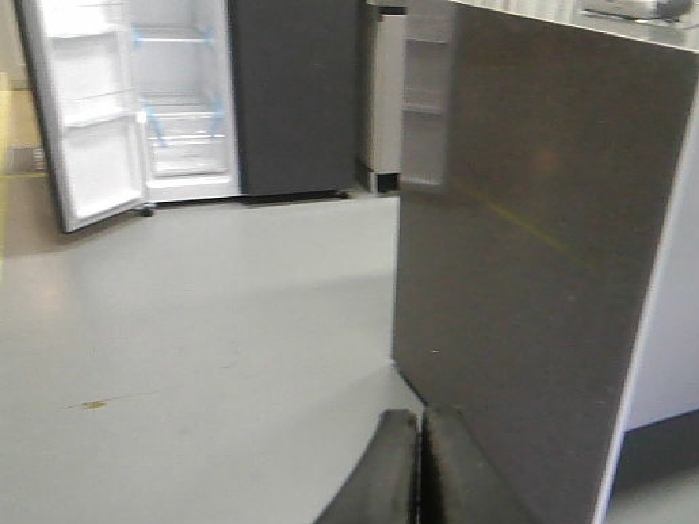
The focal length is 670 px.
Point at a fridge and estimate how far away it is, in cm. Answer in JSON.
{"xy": [130, 75], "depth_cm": 232.2}
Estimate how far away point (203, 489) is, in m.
1.347
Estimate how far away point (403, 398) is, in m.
1.649
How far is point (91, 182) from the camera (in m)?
2.319
